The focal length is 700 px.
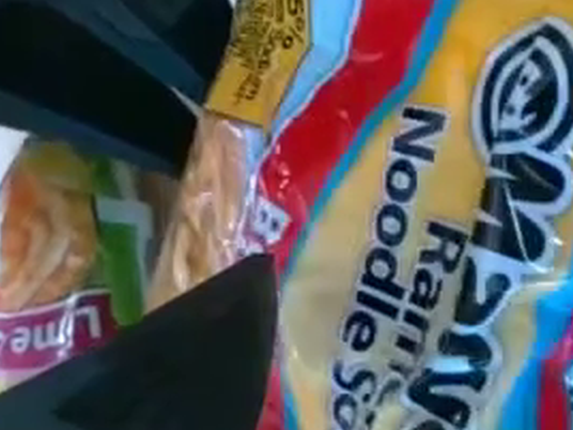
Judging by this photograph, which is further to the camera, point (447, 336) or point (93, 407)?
point (447, 336)

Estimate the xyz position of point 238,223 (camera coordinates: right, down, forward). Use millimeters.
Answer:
(-8, 1, 129)

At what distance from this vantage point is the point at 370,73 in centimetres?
10.8

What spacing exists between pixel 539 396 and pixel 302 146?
0.05m

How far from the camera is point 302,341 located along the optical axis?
0.361 feet

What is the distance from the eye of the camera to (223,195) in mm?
136

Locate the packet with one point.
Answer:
[503,208]

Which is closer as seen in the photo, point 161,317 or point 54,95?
point 161,317

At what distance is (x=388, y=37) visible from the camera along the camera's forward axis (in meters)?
0.11

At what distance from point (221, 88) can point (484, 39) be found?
6.2 cm

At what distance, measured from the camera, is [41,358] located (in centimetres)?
18.6

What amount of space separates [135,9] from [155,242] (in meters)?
0.07

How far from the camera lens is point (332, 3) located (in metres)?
0.12

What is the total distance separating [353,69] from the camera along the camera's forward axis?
11.1 cm

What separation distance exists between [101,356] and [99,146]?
0.346 ft

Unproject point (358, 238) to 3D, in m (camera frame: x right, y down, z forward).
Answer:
(0.011, 0.003, 0.106)

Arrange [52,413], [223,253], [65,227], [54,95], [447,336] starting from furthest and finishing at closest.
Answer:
[65,227]
[54,95]
[223,253]
[447,336]
[52,413]

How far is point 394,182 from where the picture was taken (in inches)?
4.03
